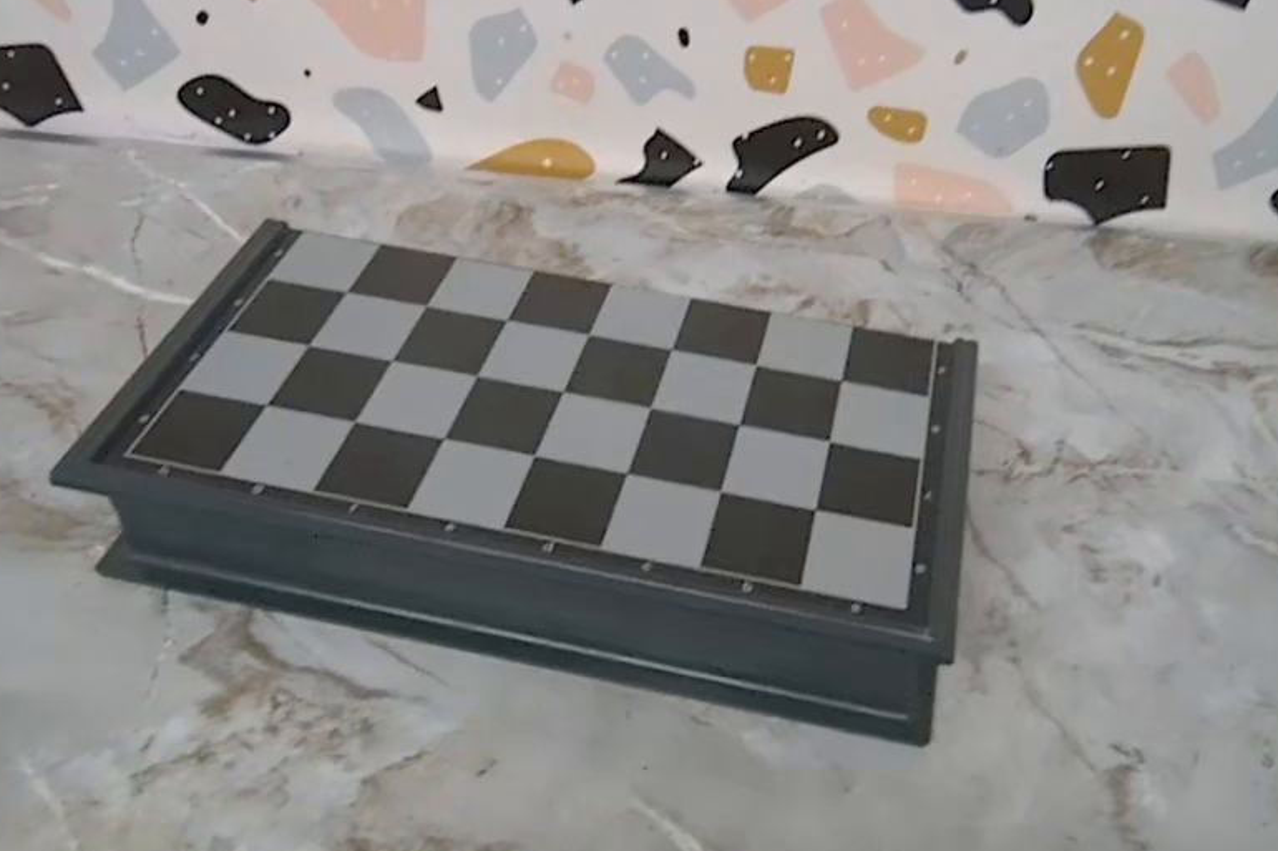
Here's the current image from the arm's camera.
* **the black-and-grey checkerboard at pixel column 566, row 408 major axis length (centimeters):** 21.9
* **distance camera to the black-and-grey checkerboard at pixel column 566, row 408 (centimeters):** 33.2
